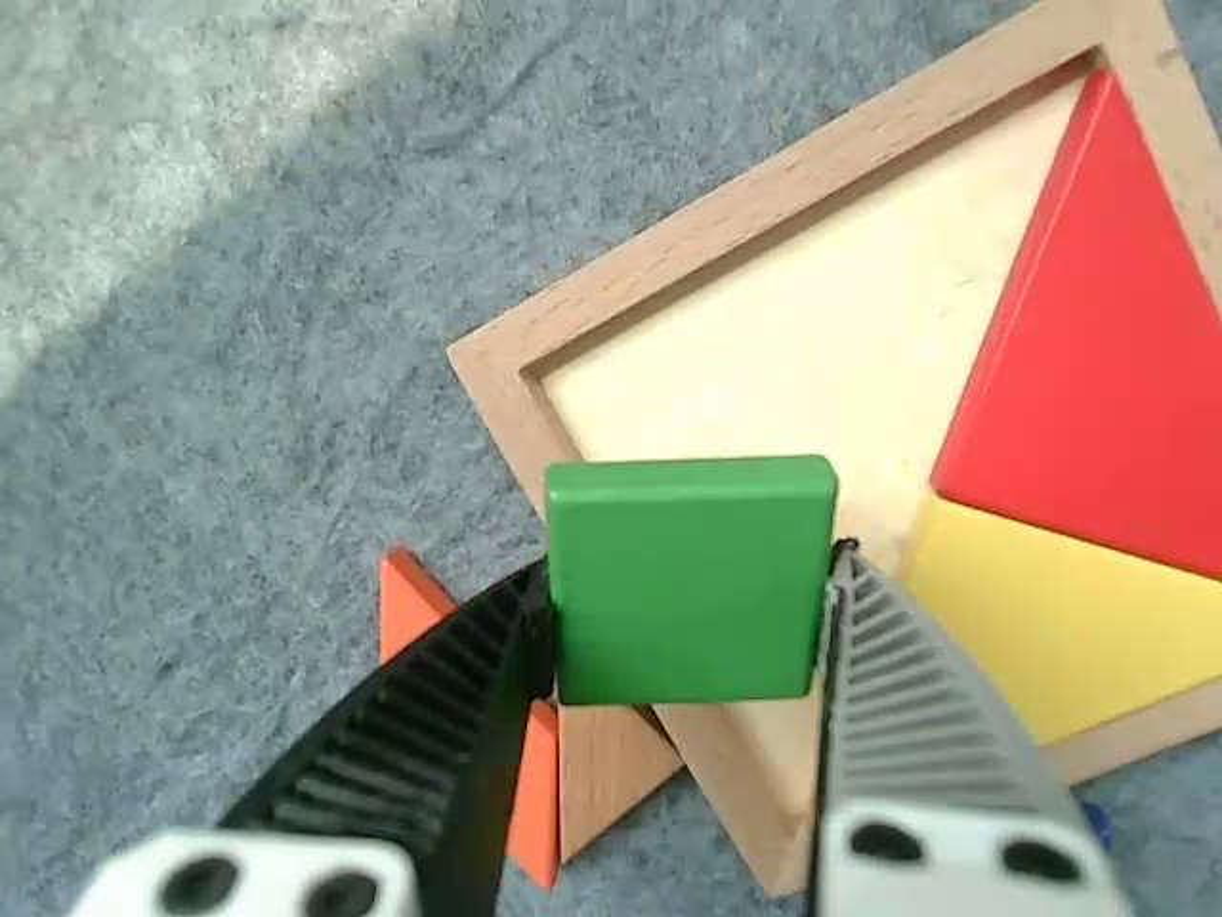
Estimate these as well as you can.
The distance of the green square seen at (684, 564) from the red triangle seen at (1083, 434) is about 7.1 centimeters.
The breadth of the green square is about 3.8 centimeters.
The green square and the red triangle seen at (1083, 434) differ in depth, and the closer of them is the green square.
